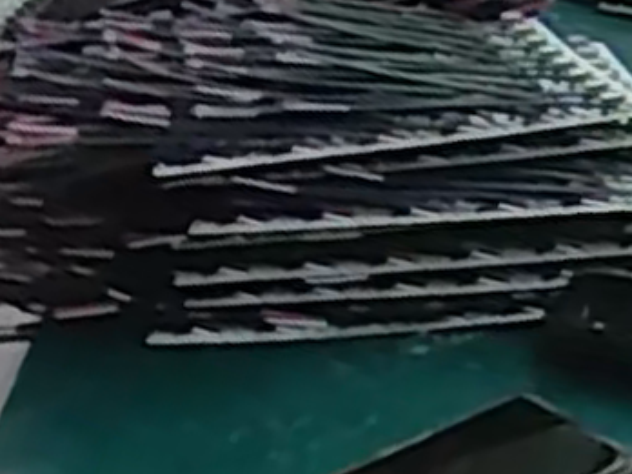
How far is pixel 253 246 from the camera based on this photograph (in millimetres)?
638

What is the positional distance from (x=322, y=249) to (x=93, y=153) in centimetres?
11.2

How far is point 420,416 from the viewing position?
0.555 meters

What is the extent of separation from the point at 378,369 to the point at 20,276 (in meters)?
0.198

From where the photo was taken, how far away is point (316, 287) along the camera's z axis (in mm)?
648

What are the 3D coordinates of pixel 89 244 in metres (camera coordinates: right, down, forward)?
(-0.106, 0.003, 0.668)

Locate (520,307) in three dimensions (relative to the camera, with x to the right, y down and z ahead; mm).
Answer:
(96, 34, 629)

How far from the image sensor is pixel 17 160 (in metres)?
0.658

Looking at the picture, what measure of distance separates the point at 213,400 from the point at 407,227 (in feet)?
0.381

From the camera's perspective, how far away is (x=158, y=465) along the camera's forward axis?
1.861 ft

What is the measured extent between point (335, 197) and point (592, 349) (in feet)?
0.451

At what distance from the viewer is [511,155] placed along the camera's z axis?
62.6 centimetres

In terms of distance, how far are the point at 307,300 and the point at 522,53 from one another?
0.192 meters

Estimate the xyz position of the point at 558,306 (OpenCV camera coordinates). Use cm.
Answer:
(11.2, 3.2, 61.7)

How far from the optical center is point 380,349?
0.627 meters

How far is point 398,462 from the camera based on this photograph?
519mm

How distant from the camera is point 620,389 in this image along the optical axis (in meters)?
0.566

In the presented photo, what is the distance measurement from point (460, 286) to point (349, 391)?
7.9 centimetres
